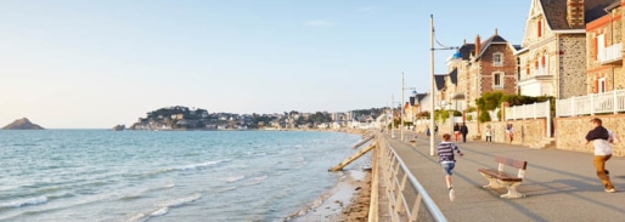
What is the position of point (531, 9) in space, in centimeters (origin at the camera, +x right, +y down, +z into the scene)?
(1635, -761, 4042)

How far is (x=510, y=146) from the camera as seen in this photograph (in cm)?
3094

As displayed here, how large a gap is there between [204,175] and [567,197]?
85.6ft

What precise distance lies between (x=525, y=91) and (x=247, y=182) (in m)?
24.8

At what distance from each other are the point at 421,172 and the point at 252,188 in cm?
1080

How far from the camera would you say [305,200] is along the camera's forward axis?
20.7 meters

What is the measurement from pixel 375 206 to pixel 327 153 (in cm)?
4827

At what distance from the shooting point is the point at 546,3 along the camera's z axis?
38346mm

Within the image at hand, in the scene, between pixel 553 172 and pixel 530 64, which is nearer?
pixel 553 172

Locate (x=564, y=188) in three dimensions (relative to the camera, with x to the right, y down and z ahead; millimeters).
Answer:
(5298, 1634, 11378)

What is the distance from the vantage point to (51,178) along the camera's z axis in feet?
109

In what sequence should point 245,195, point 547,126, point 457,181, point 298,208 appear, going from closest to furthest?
point 457,181, point 298,208, point 245,195, point 547,126

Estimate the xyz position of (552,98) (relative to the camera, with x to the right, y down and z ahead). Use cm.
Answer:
(1455, -74, 3284)

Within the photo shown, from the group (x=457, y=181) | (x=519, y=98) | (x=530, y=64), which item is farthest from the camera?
(x=530, y=64)

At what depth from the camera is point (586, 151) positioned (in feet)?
72.3

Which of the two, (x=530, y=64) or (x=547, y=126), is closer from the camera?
(x=547, y=126)

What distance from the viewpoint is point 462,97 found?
6066 centimetres

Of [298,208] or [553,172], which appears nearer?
[553,172]

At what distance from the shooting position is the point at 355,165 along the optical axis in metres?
39.0

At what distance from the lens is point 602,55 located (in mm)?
30104

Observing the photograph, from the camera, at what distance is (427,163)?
19792mm

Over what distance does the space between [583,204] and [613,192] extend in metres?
1.72

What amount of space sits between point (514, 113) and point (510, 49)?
25.1 metres
